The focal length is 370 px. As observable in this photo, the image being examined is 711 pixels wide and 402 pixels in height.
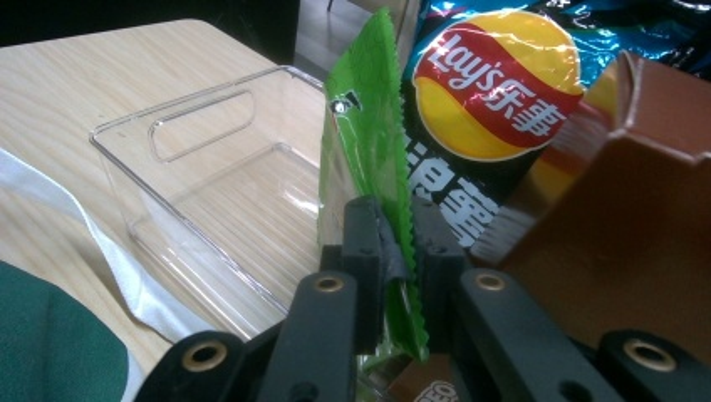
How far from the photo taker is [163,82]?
37.4 centimetres

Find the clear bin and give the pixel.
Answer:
(202, 143)

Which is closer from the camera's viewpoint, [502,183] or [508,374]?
[508,374]

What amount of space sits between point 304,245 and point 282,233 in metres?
0.019

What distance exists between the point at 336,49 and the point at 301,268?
190.8cm

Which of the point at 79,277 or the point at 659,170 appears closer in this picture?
the point at 659,170

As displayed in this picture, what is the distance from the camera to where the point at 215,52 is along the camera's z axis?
0.438 metres

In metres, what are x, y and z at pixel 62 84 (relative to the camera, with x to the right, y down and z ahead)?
(-0.276, -0.111, 0.341)

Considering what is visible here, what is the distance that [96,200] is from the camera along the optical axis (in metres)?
0.260

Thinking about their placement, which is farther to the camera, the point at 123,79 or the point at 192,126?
the point at 123,79

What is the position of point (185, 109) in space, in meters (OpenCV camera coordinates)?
(-0.110, -0.060, 0.234)

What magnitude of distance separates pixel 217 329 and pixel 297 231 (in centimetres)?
8.9

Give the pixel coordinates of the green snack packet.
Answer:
(369, 158)

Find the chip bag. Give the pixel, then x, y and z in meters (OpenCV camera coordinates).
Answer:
(503,82), at (0.054, -0.043, 0.131)

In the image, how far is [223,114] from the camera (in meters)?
0.286

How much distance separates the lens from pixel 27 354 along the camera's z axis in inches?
6.41

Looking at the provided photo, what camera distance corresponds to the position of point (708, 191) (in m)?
0.048

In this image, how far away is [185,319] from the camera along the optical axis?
8.28 inches

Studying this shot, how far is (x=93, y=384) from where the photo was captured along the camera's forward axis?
0.561 feet

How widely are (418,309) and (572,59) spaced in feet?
0.335
